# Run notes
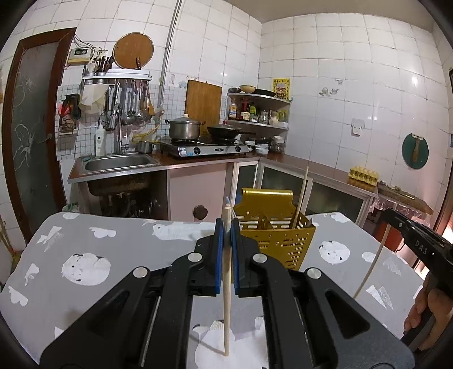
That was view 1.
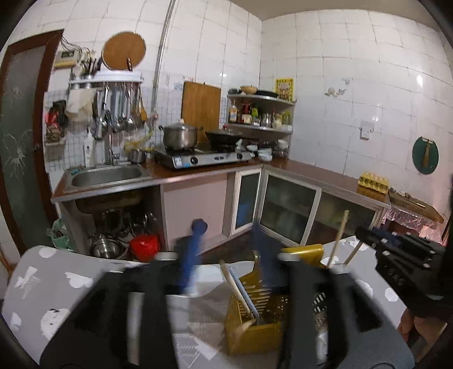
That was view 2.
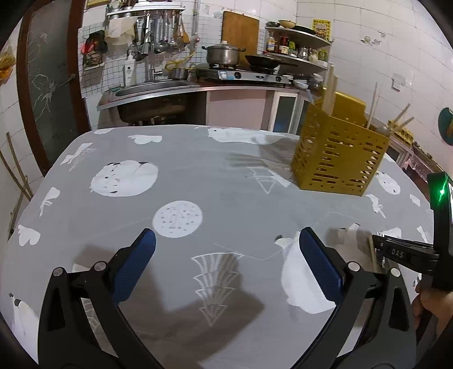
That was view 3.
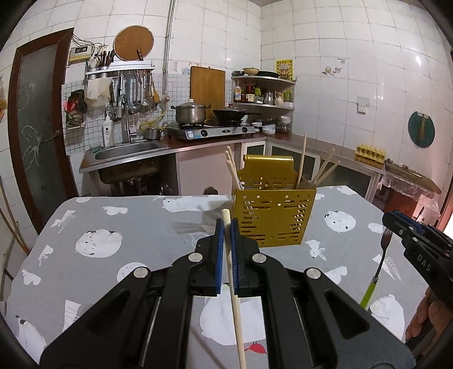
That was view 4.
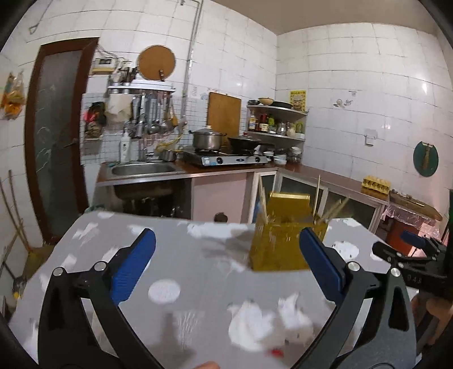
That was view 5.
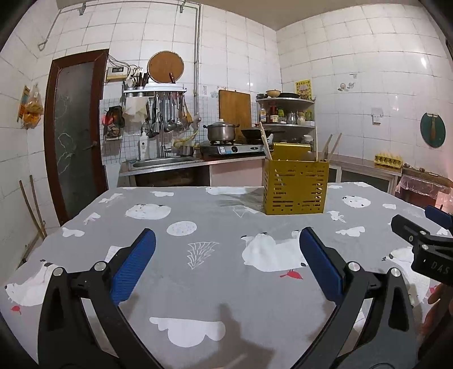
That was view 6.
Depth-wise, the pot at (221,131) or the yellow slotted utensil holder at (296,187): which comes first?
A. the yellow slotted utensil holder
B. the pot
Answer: A.
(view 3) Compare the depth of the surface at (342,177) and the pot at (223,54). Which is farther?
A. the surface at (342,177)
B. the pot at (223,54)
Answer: B.
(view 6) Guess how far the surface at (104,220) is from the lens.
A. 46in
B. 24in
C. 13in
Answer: C.
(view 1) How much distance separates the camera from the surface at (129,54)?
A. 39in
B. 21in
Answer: A.
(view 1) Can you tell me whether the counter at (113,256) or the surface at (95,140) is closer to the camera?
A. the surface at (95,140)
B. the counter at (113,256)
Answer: B.
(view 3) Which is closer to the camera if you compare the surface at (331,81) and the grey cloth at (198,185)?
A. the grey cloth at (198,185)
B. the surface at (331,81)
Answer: B.
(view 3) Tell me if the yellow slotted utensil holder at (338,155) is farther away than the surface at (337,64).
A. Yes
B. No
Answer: B.
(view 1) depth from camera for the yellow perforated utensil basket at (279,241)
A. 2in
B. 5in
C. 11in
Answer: C.
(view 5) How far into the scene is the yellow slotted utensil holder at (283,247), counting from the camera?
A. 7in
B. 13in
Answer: B.
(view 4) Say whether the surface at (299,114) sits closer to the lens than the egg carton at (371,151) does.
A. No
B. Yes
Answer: A.
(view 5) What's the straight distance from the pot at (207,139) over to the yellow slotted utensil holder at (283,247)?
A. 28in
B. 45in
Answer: B.
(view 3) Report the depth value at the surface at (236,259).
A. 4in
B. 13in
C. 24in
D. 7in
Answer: D.
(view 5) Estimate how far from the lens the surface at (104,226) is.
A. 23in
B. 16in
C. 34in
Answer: B.
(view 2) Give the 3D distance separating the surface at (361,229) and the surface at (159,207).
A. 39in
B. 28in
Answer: A.
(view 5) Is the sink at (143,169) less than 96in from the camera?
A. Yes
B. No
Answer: A.
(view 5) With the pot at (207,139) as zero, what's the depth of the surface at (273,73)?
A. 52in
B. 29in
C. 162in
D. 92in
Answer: B.
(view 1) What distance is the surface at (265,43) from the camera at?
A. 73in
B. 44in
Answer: A.
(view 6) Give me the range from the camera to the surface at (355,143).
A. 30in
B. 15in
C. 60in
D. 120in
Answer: C.
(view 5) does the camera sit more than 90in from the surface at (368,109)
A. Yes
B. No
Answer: B.
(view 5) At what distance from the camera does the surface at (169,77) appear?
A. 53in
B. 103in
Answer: A.
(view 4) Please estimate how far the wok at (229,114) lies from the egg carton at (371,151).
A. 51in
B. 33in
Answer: A.
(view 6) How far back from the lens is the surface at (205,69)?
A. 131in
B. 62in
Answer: B.
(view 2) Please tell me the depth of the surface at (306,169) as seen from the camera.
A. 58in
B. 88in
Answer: A.
